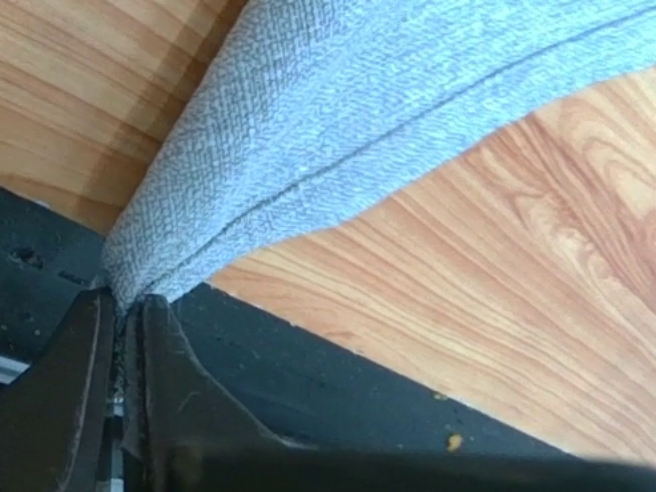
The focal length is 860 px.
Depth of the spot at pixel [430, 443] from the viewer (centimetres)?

The depth is 28.1 cm.

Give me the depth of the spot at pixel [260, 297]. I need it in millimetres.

Around 185 mm.

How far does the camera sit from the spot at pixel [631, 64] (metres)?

Approximately 0.215 m.

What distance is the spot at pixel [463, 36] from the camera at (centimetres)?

About 17.7 cm.

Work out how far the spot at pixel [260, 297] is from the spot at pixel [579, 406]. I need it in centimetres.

18.6 cm

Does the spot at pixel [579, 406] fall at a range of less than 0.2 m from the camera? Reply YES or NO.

NO

